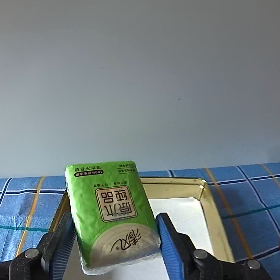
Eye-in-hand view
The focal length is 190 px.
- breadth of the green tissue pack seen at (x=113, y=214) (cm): 4.2
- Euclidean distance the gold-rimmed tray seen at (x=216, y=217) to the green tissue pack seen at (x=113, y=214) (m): 0.161
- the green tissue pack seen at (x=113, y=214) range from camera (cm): 9.5
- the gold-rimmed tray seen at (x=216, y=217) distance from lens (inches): 7.7
